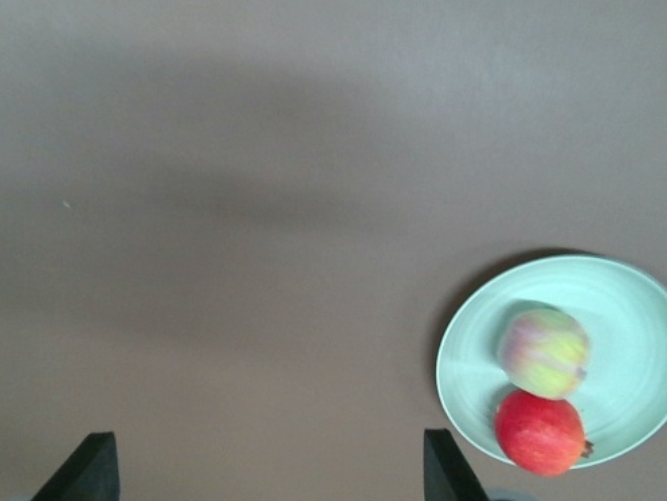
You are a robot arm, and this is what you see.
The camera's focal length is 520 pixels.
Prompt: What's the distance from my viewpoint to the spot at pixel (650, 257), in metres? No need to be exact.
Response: 0.48 m

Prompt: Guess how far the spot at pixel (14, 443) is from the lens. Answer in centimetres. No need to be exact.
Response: 60 cm

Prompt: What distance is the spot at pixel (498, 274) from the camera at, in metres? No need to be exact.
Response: 0.49 m

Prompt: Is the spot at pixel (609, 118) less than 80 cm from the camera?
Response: Yes

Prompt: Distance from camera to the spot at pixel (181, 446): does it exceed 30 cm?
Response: Yes

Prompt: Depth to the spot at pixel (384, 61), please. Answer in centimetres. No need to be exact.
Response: 44 cm

